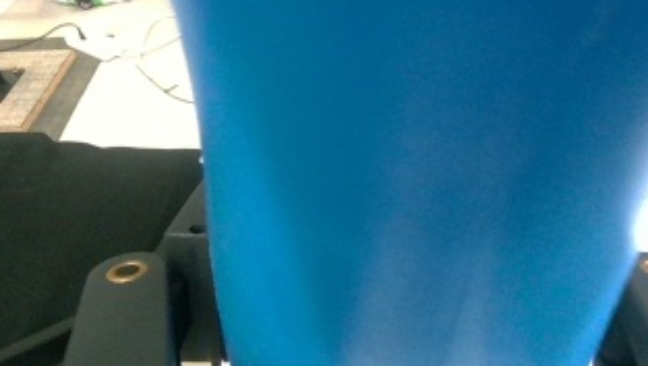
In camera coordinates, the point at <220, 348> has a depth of 80mm.
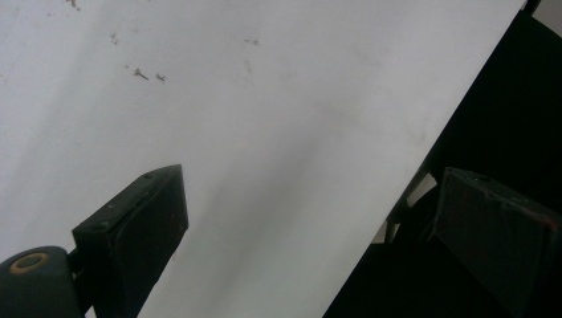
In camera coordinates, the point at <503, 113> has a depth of 317mm.
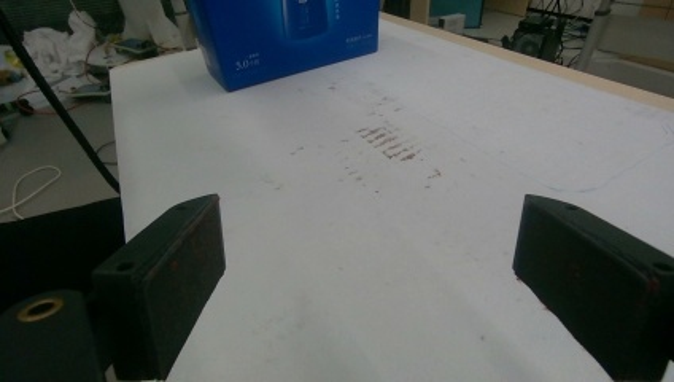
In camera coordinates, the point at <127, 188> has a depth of 379mm.
